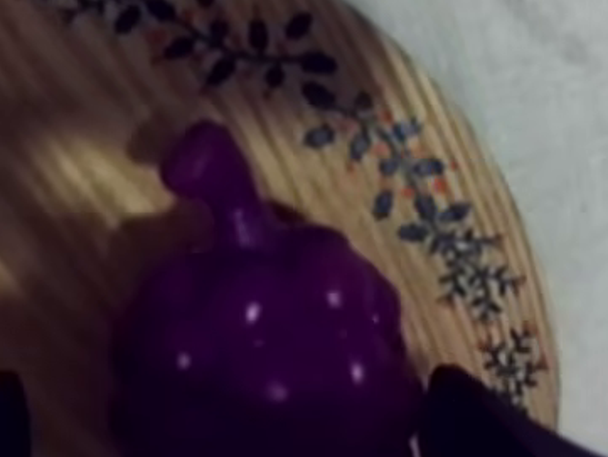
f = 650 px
If you stretched a string from the spot at pixel (553, 17) straight to the spot at pixel (9, 41), how long would it be? It comes to 15.5 centimeters.
With the spot at pixel (9, 41) as zero, what's the depth of the spot at pixel (448, 263)? Something like 3.0 centimeters.
What's the camera's distance to the spot at pixel (448, 157)? The spot at pixel (448, 157) sits about 17.2 centimeters away.
Where along the depth axis is the spot at pixel (460, 309), counting from the camera? Roughly 18.3 centimeters from the viewpoint.
Depth of the spot at pixel (322, 61) from the viewer? The depth is 16.3 centimeters.
